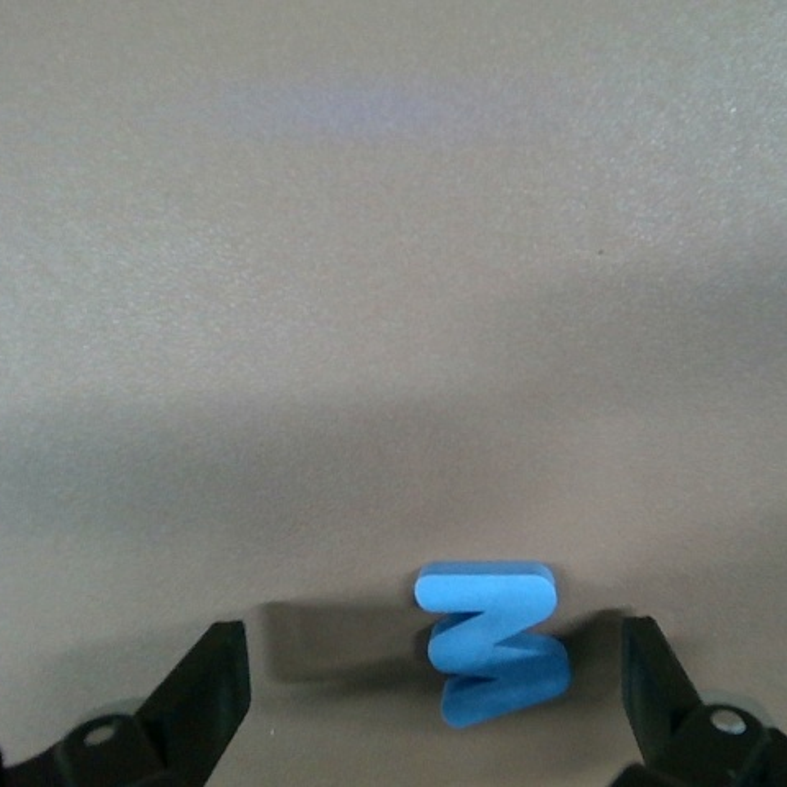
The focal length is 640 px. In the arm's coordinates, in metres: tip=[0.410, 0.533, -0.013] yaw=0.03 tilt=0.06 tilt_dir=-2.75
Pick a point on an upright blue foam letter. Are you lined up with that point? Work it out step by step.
Upright blue foam letter: pixel (491, 645)
Going straight down, the gripper lands at: (435, 627)
Gap right in the image ≈ 0.015 m
Gap up in the image ≈ 0.005 m (measured in the arm's xy plane; from this camera angle, the point appears below the landing spot)
Image right, in the arm's axes = (cos(yaw), sin(yaw)) = (cos(0.03), sin(0.03)) = (1.000, 0.030)
Image up, in the arm's axes = (-sin(yaw), cos(yaw)) = (-0.030, 1.000)
Move = gap right × image right + gap up × image up = 0.015 × (1.000, 0.030) + 0.005 × (-0.030, 1.000) = (0.015, 0.005) m
Goal = tip + move = (0.410, 0.533) + (0.015, 0.005) = (0.425, 0.538) m
Distance to move = √(0.015² + 0.005²) = 0.016 m
Lined up (within 0.02 m)? 0.016 < 0.02, so yes
